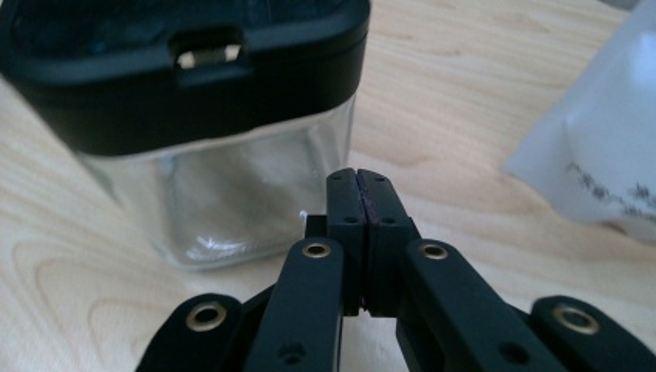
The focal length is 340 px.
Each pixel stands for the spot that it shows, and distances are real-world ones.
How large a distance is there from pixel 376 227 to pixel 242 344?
37mm

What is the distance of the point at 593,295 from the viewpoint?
4.83 inches

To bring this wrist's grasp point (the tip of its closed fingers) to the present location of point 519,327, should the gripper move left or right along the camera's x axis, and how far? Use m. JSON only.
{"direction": "right", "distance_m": 0.020}

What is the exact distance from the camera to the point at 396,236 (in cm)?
7.5

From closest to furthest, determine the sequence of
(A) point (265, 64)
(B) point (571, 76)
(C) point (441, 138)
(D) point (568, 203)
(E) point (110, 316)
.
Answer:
1. (A) point (265, 64)
2. (E) point (110, 316)
3. (D) point (568, 203)
4. (C) point (441, 138)
5. (B) point (571, 76)

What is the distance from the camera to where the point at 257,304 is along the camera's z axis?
0.063 metres

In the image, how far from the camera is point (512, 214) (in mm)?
143

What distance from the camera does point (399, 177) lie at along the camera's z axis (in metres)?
0.153

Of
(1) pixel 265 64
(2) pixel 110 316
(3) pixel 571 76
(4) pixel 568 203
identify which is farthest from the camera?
(3) pixel 571 76

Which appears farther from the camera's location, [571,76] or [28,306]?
[571,76]

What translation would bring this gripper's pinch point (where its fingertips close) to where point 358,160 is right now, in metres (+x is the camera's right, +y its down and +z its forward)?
(0.006, -0.018, 0.046)

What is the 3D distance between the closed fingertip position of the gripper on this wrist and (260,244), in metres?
0.043

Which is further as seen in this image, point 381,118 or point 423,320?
point 381,118

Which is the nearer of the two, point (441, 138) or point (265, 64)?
point (265, 64)

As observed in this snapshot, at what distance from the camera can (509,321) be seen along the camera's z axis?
5.1 cm

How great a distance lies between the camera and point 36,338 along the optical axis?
11.0 cm

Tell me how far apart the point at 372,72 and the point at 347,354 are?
0.505ft

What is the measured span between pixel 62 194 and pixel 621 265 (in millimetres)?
230

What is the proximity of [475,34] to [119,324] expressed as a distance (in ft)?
0.837

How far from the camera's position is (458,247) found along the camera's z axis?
0.436 feet

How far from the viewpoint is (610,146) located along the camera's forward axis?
4.58 inches

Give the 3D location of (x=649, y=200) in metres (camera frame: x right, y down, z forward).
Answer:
(0.111, 0.005, 0.115)

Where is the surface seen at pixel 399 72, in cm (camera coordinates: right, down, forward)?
(4.3, -6.8, 20.1)

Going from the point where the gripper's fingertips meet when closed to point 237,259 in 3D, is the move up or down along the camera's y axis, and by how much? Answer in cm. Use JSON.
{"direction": "down", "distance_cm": 2.1}

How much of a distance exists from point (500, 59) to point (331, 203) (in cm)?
18.6

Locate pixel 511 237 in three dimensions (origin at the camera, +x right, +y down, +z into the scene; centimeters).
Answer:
(7.5, 2.1, 13.6)

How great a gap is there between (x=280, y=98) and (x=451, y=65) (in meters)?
0.169
